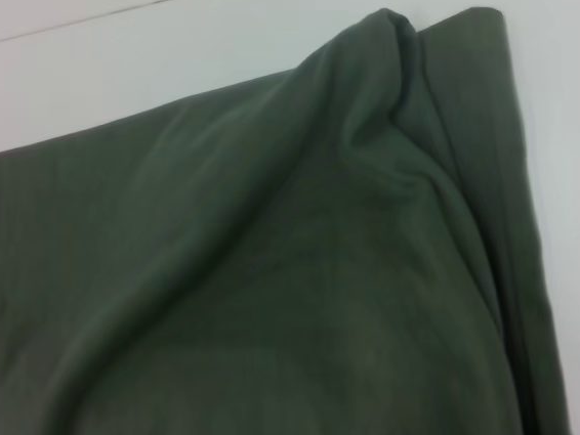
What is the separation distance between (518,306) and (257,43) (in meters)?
0.187

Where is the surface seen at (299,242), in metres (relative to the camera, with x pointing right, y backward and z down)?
(0.004, -0.248, 0.010)

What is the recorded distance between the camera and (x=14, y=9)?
433 millimetres

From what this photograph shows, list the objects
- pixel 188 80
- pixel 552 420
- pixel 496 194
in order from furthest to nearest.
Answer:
1. pixel 188 80
2. pixel 496 194
3. pixel 552 420

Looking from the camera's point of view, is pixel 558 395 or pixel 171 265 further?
pixel 171 265

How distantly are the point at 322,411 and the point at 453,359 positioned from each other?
49mm

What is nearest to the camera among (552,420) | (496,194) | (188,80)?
(552,420)

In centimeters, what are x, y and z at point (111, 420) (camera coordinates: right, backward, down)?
(-7.0, -24.8, 7.9)

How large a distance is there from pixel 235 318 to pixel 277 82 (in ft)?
0.378

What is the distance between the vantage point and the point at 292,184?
253mm

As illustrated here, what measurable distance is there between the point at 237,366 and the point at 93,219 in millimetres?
127

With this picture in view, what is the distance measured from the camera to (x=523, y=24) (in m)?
0.252

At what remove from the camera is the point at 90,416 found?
25.2cm

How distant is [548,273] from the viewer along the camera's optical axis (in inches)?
8.32

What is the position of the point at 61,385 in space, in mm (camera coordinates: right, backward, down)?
(-90, -251, 66)

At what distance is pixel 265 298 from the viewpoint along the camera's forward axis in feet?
0.802

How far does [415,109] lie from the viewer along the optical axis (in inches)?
9.71

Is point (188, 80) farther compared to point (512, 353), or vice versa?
point (188, 80)

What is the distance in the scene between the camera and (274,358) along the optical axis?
23.2 cm

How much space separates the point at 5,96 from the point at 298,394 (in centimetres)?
29.1

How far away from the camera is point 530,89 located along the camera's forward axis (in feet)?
0.785
